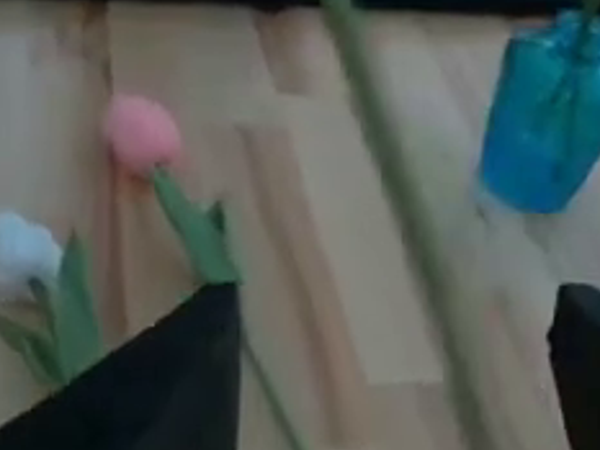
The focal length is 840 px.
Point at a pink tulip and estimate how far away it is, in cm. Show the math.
Location: (142, 127)
Edges: (109, 144), (177, 121)
Size in the image = √((177 - 109)² + (144 - 121)²) = 72 px
Actual size ≈ 3.5 cm
Depth = focal length · actual size / size in the image = 840 · 3.5 / 72 = 40.8 cm
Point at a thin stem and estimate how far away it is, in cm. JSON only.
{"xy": [384, 199], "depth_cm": 43.2}
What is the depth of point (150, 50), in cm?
49.8
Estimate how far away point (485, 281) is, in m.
0.401
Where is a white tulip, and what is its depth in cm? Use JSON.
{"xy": [24, 253], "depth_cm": 34.2}
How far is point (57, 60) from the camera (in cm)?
47.4
